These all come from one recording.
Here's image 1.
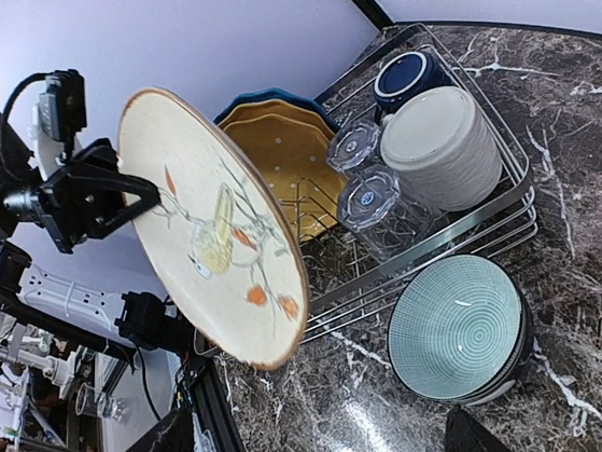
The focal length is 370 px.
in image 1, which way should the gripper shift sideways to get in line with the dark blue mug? right
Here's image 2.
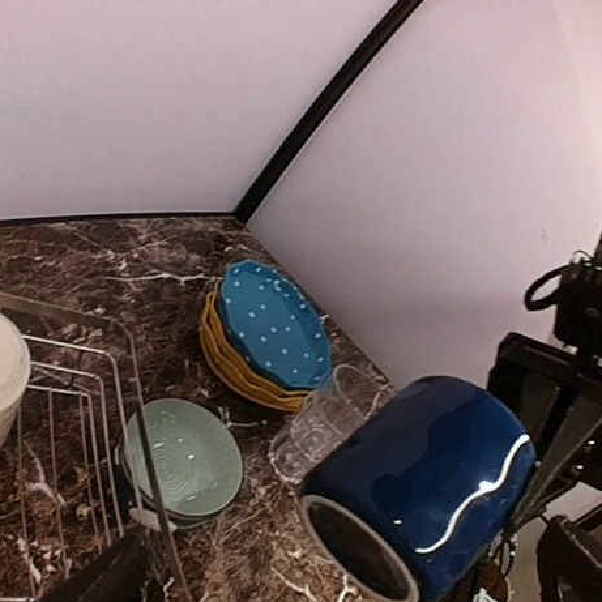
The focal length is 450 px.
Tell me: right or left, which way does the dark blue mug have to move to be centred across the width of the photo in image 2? left
